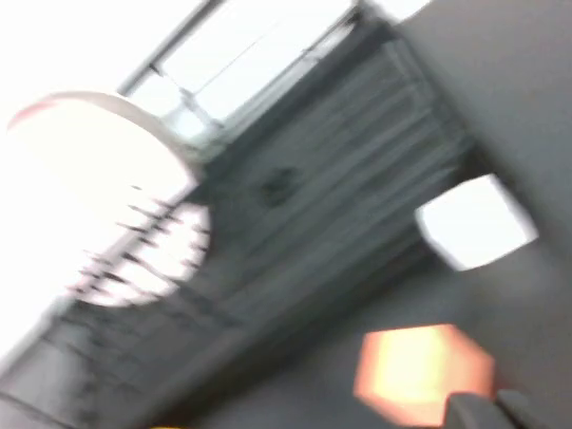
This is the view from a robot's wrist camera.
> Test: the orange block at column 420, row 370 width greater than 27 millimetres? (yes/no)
Yes
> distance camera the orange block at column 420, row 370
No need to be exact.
12 inches
